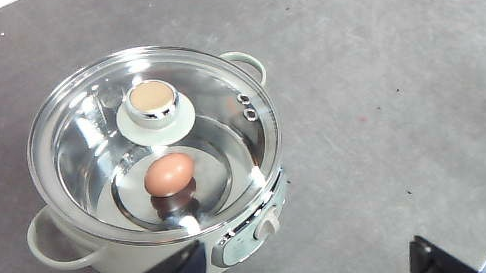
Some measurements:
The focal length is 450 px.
What is the forward (approach-axis) distance from the jaw tips to the pot at column 242, row 239? 27 centimetres.
Lateral offset direction of the brown egg at column 168, row 174 relative to the TCP: left or right? Left.
What distance along the pointing axis separates the jaws from the lid at column 81, row 135? 35 centimetres.
Is the brown egg at column 168, row 174 still farther away than 70 centimetres along the line the tool tip is pointing? Return a boolean. False
